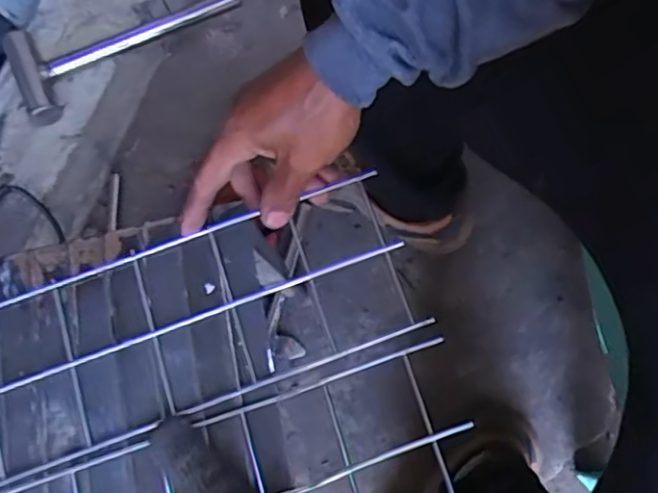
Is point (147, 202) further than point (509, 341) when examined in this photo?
Yes

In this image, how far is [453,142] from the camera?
0.67m

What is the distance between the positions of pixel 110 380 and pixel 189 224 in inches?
4.45

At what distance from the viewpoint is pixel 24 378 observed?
17.41 inches

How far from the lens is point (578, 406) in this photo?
768mm

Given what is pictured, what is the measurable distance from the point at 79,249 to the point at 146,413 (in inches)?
4.88

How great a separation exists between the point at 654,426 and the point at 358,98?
9.83 inches

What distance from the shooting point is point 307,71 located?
370 mm

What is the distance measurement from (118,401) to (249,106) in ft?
0.69

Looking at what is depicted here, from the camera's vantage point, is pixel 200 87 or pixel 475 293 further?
pixel 200 87

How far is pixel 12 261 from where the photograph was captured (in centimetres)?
46.7

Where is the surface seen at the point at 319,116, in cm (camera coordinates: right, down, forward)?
(-0.5, -7.8, 38.1)

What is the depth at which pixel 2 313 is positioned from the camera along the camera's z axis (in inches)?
18.12

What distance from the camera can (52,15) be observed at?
0.85 m

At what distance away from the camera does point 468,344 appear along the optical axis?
808 millimetres

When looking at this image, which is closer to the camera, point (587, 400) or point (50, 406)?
point (50, 406)

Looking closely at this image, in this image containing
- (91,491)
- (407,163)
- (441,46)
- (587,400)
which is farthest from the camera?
(587,400)

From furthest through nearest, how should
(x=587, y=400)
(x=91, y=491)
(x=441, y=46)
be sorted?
1. (x=587, y=400)
2. (x=91, y=491)
3. (x=441, y=46)

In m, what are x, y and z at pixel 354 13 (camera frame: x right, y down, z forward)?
(0.014, -0.129, 0.347)

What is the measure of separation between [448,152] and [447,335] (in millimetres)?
255

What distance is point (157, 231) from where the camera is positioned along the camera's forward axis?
1.507 feet

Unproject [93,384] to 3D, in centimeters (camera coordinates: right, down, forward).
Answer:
(-15.3, 8.9, 44.3)

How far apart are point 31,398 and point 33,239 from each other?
1.270 ft
